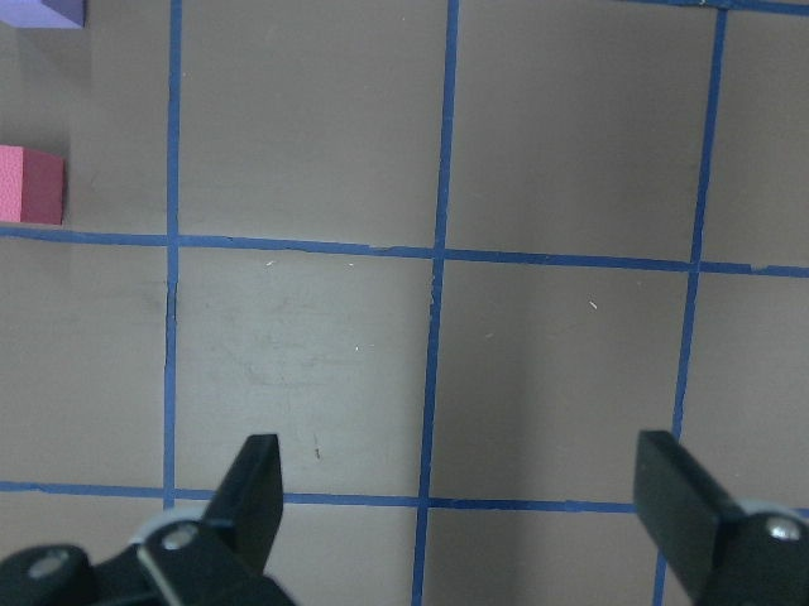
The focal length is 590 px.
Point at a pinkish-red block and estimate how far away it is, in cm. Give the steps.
Location: (32, 176)
Endpoints: (32, 150), (32, 222)
Size in the image = 222 - 150 = 72 px
Physical size: about 6.0 cm
Distance from the camera = focal length * physical size / size in the image = 590 * 6.0 / 72 = 49.2 cm
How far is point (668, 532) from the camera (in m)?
0.125
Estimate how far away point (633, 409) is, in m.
0.566
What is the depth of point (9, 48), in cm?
50.8
